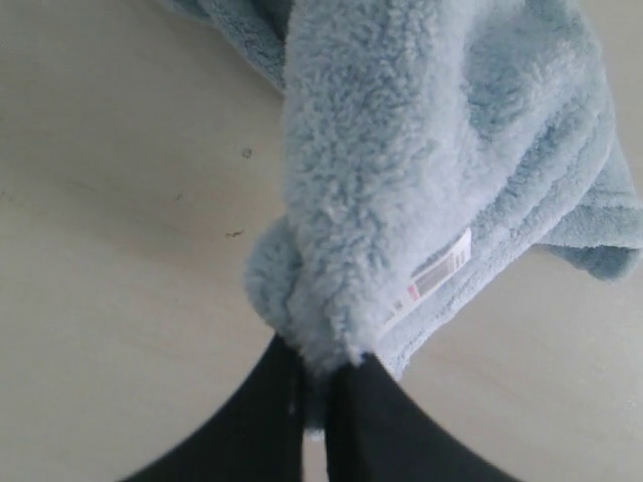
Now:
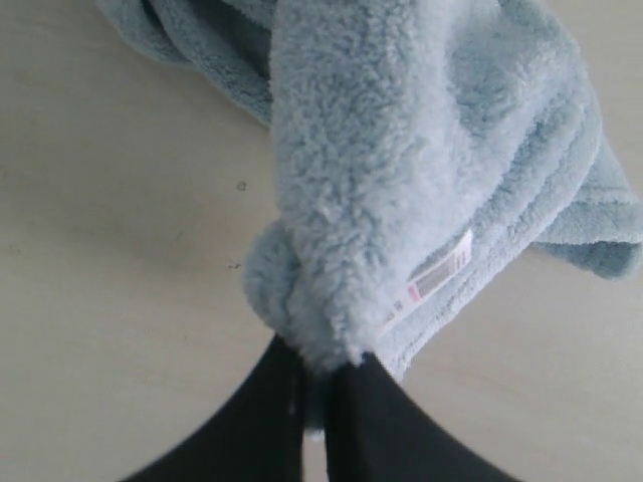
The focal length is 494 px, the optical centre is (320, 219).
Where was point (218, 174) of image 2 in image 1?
[224, 139]
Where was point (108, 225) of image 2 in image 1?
[105, 182]
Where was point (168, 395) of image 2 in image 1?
[155, 359]
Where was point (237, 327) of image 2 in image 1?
[230, 297]
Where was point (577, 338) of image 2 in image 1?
[566, 335]
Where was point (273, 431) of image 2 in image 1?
on the gripper
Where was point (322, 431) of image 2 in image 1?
on the gripper
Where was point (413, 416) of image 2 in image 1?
on the gripper
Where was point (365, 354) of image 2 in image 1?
on the gripper
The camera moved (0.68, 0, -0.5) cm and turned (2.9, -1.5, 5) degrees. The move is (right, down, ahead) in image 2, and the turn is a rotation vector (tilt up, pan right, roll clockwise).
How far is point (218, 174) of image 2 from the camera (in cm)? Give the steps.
Match in image 1: (224, 139)
Lens distortion: small
Corrected for the turn = (224, 139) rotated by (-2.9, 1.5, -5) degrees = (232, 173)
Disparity in x = 232 - 218 = 14 px
Pixels from centre = 232 - 320 = -88 px
Depth = (focal length * move right - pixels from centre * move ahead) / disparity = (494 * 0.68 - (-88) * (-0.5)) / 14 = (335.92 - 44) / 14 = 291.92 / 14 = 20.9 cm
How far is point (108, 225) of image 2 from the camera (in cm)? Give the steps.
Match in image 1: (105, 182)
Lens distortion: small
Corrected for the turn = (105, 182) rotated by (-2.9, 1.5, -5) degrees = (119, 225)
Disparity in x = 119 - 108 = 11 px
Pixels from centre = 119 - 320 = -201 px
Depth = (focal length * move right - pixels from centre * move ahead) / disparity = (494 * 0.68 - (-201) * (-0.5)) / 11 = (335.92 - 100.5) / 11 = 235.42 / 11 = 21.4 cm
